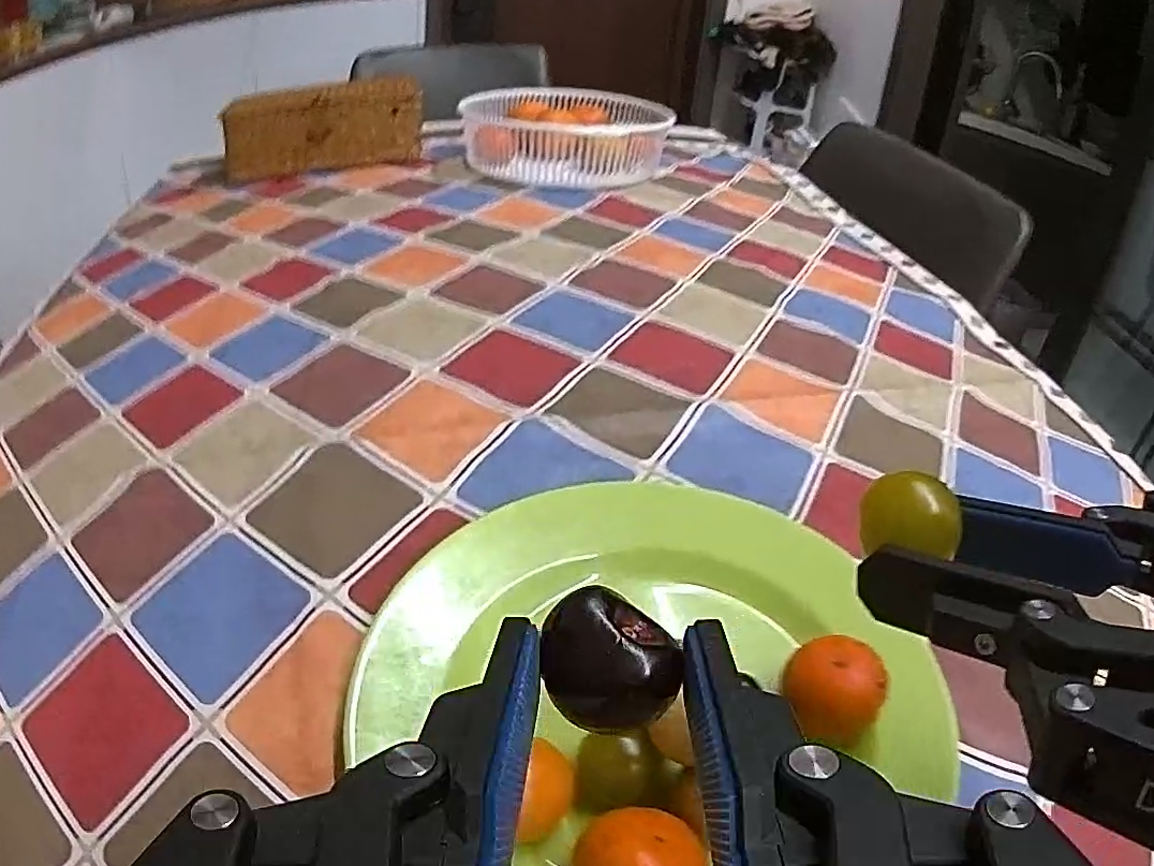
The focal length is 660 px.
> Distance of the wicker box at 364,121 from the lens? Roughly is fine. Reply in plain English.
Around 674 mm.
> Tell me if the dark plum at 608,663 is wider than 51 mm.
Nope
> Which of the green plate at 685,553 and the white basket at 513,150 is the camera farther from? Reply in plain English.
The white basket is further.
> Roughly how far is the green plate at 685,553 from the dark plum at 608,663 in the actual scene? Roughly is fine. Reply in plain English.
About 163 mm, straight-line.
